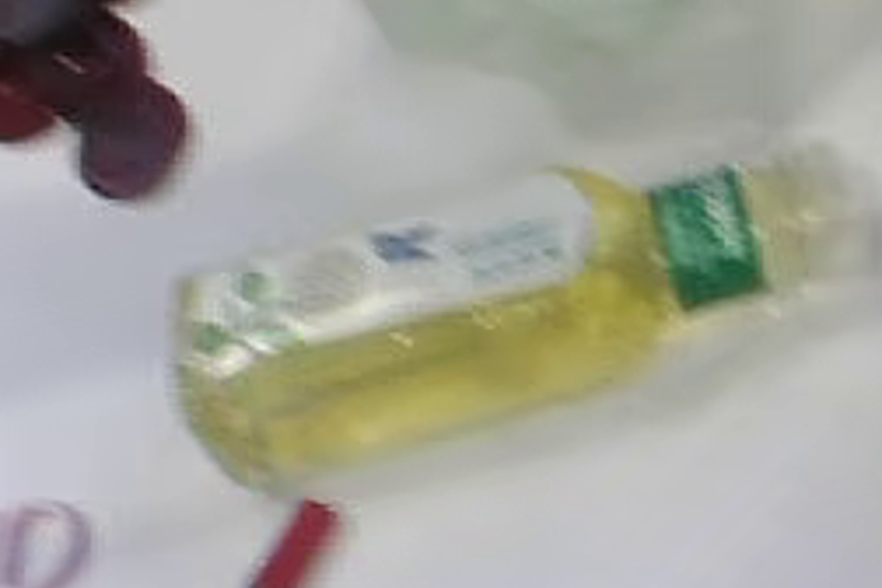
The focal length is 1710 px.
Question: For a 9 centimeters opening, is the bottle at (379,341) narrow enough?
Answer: Yes

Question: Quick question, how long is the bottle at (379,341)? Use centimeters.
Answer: 20.8

